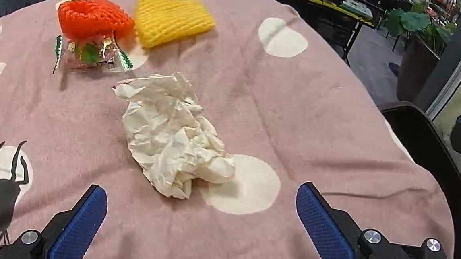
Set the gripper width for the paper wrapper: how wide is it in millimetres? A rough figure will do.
62 mm.
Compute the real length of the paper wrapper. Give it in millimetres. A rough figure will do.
87 mm.
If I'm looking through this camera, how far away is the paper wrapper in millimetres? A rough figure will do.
167 mm.
